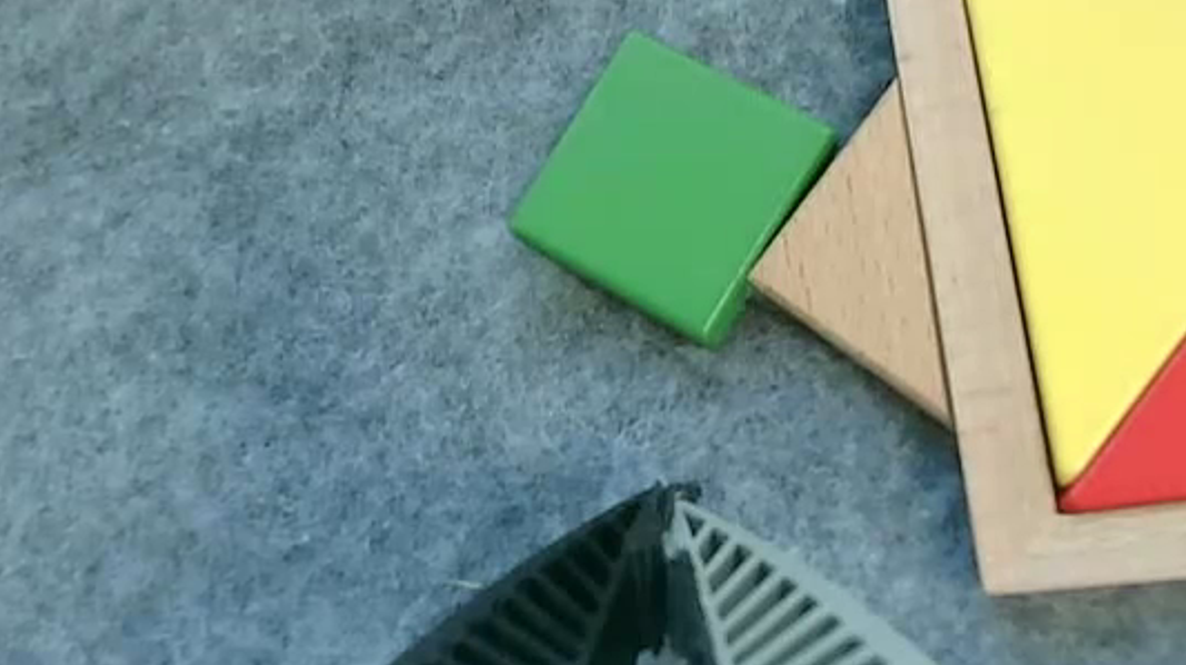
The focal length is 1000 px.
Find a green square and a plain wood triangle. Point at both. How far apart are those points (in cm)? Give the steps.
Green square: pixel (670, 185), depth ≈ 14.5 cm
Plain wood triangle: pixel (860, 256), depth ≈ 13.8 cm
Difference in the image plane ≈ 2.8 cm
Depth difference = 14.5 − 13.8 = 0.7 cm
Total distance = √(difference in the image plane² + depth difference²) = √(2.8² + 0.7²) = 2.9 cm
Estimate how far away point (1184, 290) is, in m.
0.12
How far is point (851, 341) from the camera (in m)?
0.14
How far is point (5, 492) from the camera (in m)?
0.18
